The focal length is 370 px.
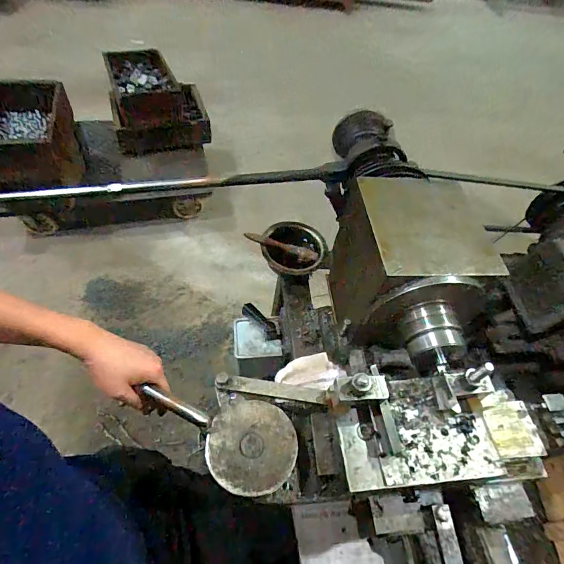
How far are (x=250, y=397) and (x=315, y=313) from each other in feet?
1.020

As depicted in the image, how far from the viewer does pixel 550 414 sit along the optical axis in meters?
0.472

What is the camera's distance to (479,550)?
434 mm

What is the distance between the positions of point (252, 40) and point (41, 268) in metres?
1.553

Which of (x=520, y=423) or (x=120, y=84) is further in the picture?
(x=120, y=84)

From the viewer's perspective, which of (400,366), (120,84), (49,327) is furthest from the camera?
(120,84)

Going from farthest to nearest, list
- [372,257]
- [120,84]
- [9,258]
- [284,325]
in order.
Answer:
[9,258], [120,84], [284,325], [372,257]

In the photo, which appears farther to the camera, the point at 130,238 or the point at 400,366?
the point at 130,238

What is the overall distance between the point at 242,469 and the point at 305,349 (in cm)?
32.8

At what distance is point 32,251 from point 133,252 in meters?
0.391

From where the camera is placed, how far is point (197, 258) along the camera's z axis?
1.712 m

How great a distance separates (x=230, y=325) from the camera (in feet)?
5.044

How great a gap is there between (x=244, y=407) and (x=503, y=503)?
1.068 feet

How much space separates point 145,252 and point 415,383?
146.6 cm

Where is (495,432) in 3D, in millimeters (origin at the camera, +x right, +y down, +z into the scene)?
(268, 189, 465)

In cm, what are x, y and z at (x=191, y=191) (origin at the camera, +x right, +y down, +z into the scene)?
(-40.8, -41.0, 170.5)

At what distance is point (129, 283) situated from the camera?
5.216 feet

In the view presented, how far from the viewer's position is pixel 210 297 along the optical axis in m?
1.596

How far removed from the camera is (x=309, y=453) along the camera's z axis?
1.441ft

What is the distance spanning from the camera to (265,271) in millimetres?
1703

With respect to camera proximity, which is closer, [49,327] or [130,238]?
[49,327]

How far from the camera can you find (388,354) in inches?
22.69

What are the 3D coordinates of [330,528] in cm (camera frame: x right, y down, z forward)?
(6.6, 33.9, 51.0)
